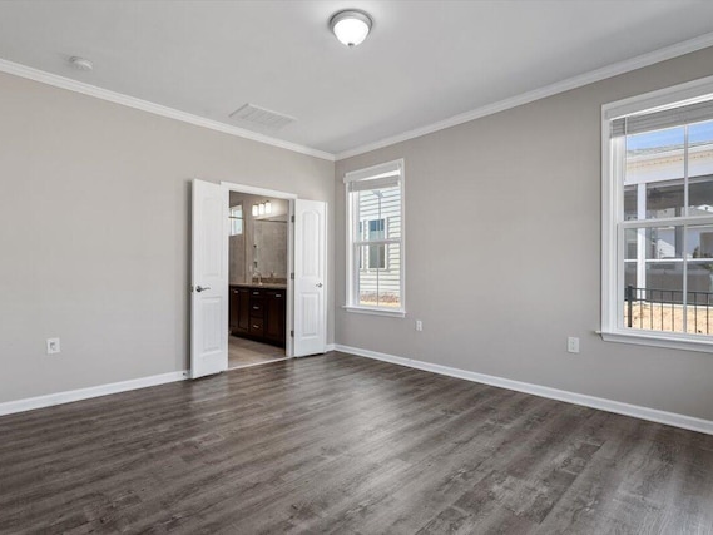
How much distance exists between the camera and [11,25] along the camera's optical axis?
8.50ft

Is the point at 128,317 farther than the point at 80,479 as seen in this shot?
Yes

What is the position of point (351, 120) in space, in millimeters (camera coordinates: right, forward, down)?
(-55, 4285, -1568)

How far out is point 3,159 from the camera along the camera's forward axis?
3044 millimetres

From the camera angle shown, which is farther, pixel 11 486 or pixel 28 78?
pixel 28 78

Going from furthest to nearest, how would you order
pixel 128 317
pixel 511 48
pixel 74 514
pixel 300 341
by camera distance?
pixel 300 341, pixel 128 317, pixel 511 48, pixel 74 514

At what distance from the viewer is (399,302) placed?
4.82 meters

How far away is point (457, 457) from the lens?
7.84ft

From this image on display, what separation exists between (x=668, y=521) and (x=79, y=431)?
3416 mm

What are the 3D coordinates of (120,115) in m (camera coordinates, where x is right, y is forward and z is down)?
(-2.15, 3.64, -1.39)

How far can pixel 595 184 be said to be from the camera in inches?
127

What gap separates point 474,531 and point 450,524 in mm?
103

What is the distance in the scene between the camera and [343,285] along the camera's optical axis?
5362mm

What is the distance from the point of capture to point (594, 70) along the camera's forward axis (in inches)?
126

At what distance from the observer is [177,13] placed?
2475 millimetres

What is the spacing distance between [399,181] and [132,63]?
9.38 ft

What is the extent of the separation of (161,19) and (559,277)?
11.6 ft

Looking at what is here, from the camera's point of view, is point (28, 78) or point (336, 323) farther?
point (336, 323)

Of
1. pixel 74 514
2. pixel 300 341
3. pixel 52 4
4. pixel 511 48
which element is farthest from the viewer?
pixel 300 341

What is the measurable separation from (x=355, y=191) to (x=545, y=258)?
8.56ft

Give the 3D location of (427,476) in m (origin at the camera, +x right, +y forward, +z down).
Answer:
(0.39, 2.17, 1.13)

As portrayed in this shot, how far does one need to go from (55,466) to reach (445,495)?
2149mm

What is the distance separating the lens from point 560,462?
2.33 metres
